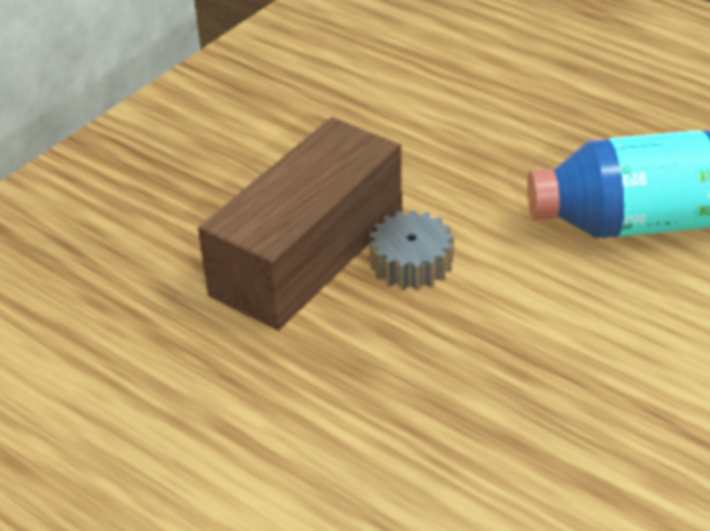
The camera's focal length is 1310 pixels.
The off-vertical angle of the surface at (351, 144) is 90°.
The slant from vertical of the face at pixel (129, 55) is 0°.
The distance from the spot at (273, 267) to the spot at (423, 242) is 4 inches.
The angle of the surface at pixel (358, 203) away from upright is 0°.
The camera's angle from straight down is 47°.
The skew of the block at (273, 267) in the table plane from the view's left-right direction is 54°.
